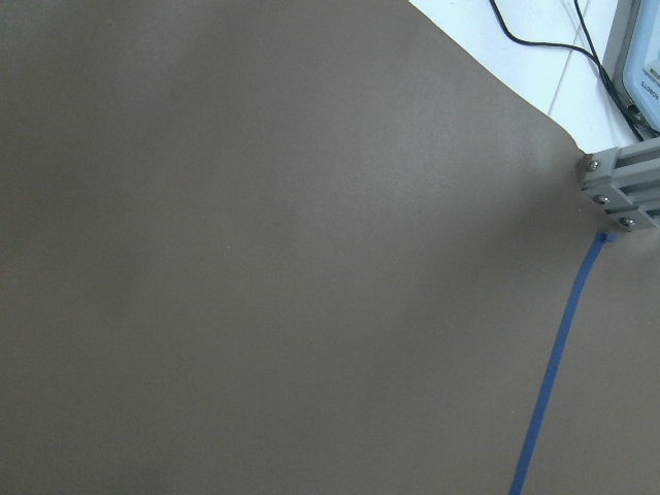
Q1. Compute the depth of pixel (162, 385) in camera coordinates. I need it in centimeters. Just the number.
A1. 22.6

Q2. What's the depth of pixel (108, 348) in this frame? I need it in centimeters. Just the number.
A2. 21.7

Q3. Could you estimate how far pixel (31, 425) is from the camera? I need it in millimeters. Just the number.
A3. 202

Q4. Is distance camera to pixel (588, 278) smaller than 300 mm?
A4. no

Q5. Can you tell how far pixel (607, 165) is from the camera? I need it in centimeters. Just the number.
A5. 34.1

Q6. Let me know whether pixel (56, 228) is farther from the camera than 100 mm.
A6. yes

